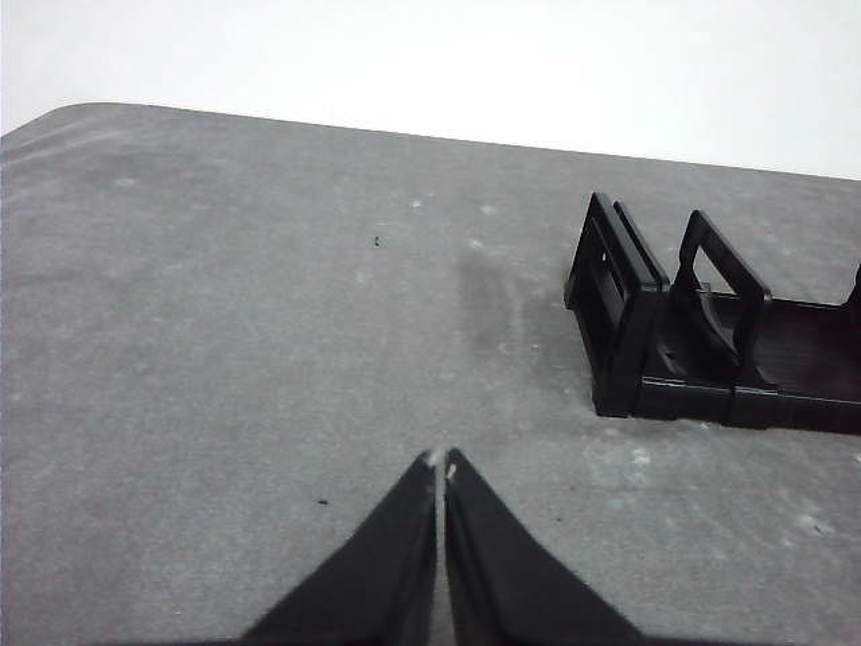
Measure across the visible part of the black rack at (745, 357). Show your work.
Real size ≈ 10.1 cm
Edge pixels: (708, 419), (723, 237)
Size in pixels = √((723 - 708)² + (419 - 237)²) = 183 px
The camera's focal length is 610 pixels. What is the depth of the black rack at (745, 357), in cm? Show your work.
Distance from the camera = focal length × real size / size in pixels = 610 × 10.1 / 183 = 33.7 cm
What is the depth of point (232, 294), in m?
0.381
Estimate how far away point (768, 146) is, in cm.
72.2
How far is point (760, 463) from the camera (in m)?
0.303
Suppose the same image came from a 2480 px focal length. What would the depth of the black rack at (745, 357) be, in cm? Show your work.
Distance from the camera = focal length × real size / size in pixels = 2480 × 10.1 / 183 = 136.9 cm
